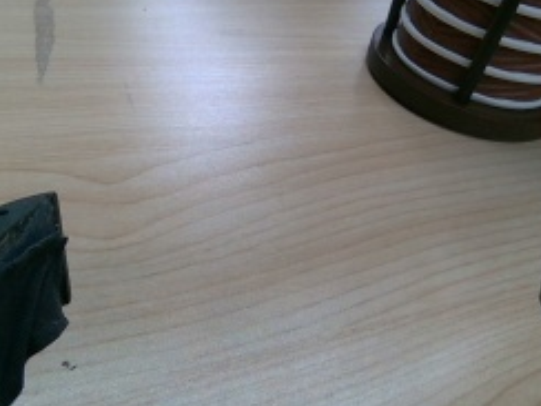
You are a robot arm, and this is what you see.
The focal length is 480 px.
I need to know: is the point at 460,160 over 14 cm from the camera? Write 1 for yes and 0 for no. 1
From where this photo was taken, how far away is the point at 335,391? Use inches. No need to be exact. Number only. 5
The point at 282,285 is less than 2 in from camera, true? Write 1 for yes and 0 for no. 0
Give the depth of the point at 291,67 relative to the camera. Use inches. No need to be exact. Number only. 10
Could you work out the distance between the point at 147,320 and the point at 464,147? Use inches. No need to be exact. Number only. 6
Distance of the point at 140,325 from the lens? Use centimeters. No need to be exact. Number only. 13
